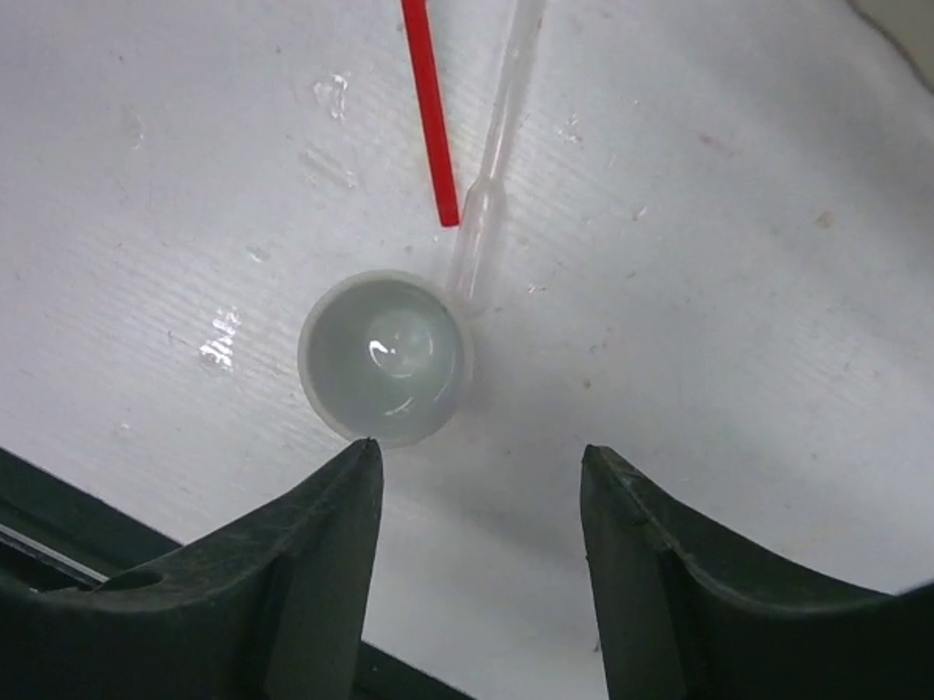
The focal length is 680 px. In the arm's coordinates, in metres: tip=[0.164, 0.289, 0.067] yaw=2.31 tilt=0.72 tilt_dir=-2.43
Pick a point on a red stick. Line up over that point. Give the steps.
Red stick: at (422, 50)
Going straight down, the gripper lands at: (477, 398)
Error right in the image ≈ -0.015 m
Error up in the image ≈ 0.098 m
Image right, in the arm's axes = (cos(yaw), sin(yaw)) = (cos(2.31), sin(2.31)) = (-0.674, 0.739)
Image up, in the arm's axes = (-sin(yaw), cos(yaw)) = (-0.739, -0.674)
Move = error right × image right + error up × image up = -0.015 × (-0.674, 0.739) + 0.098 × (-0.739, -0.674) = (-0.062, -0.077) m
Target = tip + move = (0.164, 0.289) + (-0.062, -0.077) = (0.102, 0.212) m
Length of the move = √((-0.062)² + (-0.077)²) = 0.099 m
Already lined up (within 0.02 m)? 0.099 ≥ 0.02, so no
